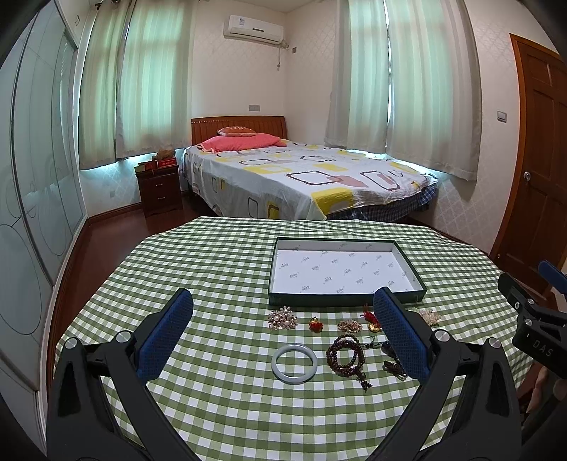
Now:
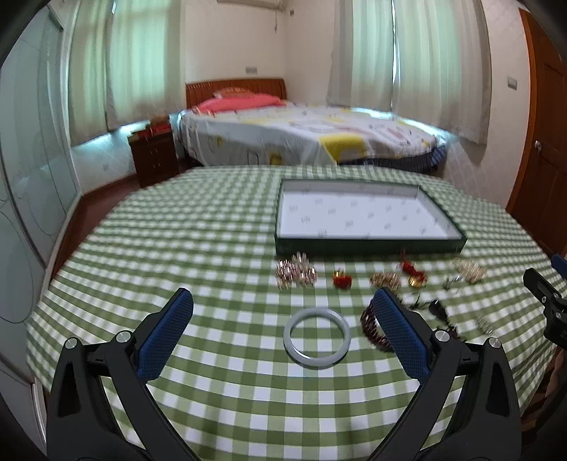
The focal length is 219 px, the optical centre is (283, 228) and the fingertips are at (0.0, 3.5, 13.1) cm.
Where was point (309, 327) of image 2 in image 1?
[289, 357]
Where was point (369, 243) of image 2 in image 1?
[340, 297]
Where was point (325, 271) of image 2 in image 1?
[304, 318]
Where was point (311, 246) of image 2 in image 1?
[295, 300]
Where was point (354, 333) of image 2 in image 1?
[320, 362]
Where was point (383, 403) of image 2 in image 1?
[336, 409]
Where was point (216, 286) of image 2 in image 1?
[225, 326]
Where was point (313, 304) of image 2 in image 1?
[293, 341]
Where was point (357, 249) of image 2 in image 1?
[330, 302]
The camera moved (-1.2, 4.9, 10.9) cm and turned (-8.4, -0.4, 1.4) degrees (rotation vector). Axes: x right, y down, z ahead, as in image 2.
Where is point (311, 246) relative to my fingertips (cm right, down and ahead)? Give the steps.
In image 1: (295, 300)
Lens distortion: too large to triangulate
Estimated depth: about 29.9 cm
Right of the camera = (x - centre x) * depth / focal length = (311 - 283) * 29.9 / 219 = 3.8 cm
Down from the camera = (y - centre y) * depth / focal length = (246 - 228) * 29.9 / 219 = 2.5 cm
From the fingertips = (right, down, depth) - fingertips = (3.8, 2.5, 29.9) - (0.0, 3.5, 13.1) = (3.8, -1.0, 16.8) cm
Would the fingertips close on that exact spot? no
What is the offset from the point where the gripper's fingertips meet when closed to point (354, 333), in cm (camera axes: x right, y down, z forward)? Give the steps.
In image 1: (320, 362)
Lens distortion: noticeable, but triangulation still works here
Corrected for the turn = (320, 362) rotated by (8.4, 0.4, -1.4) degrees = (321, 321)
Shift in x = 321 - 354 = -33 px
Pixels from centre = 321 - 283 = 38 px
Depth = (focal length * move right - pixels from centre * move ahead) / shift = (219 * (-1.2) - 38 * 10.9) / (-33) = (-262.8 - 414.2) / (-33) = -677 / (-33) = 20.5 cm
Right of the camera: about 7.5 cm
Down from the camera: about 11.2 cm
From the fingertips = (right, down, depth) - fingertips = (7.5, 11.2, 20.5) - (0.0, 3.5, 13.1) = (7.5, 7.7, 7.4) cm
Would the fingertips close on that exact spot? no
